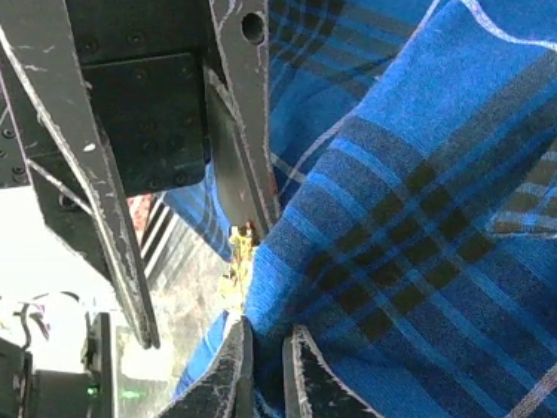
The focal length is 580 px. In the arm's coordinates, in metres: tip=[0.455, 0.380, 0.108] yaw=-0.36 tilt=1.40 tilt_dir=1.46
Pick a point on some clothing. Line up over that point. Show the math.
Clothing: pixel (476, 195)
Spot straight below the gripper: (337, 350)
Error right in the picture ≈ 0.036 m
Error up in the picture ≈ 0.038 m
Picture right, in the arm's axes = (cos(yaw), sin(yaw)) = (cos(-0.36), sin(-0.36)) = (0.936, -0.352)
Picture up, in the arm's axes = (-sin(yaw), cos(yaw)) = (0.352, 0.936)
Move = error right * picture right + error up * picture up = 0.036 * (0.936, -0.352) + 0.038 * (0.352, 0.936) = (0.047, 0.023) m
New position = tip + move = (0.455, 0.380) + (0.047, 0.023) = (0.502, 0.403) m
Distance to move = sqrt(0.047^2 + 0.023^2) = 0.052 m
Lined up to begin with (within 0.02 m)? 0.052 >= 0.02, so no
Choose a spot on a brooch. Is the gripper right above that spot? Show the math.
Brooch: pixel (241, 249)
Spot straight below the gripper: (337, 350)
Error right in the picture ≈ -0.015 m
Error up in the picture ≈ 0.031 m
Picture right, in the arm's axes = (cos(yaw), sin(yaw)) = (cos(-0.36), sin(-0.36)) = (0.936, -0.352)
Picture up, in the arm's axes = (-sin(yaw), cos(yaw)) = (0.352, 0.936)
Move = error right * picture right + error up * picture up = -0.015 * (0.936, -0.352) + 0.031 * (0.352, 0.936) = (-0.003, 0.034) m
New position = tip + move = (0.455, 0.380) + (-0.003, 0.034) = (0.452, 0.414) m
Distance to move = sqrt((-0.003)^2 + 0.034^2) = 0.034 m
Lined up (within 0.02 m)? 0.034 >= 0.02, so no
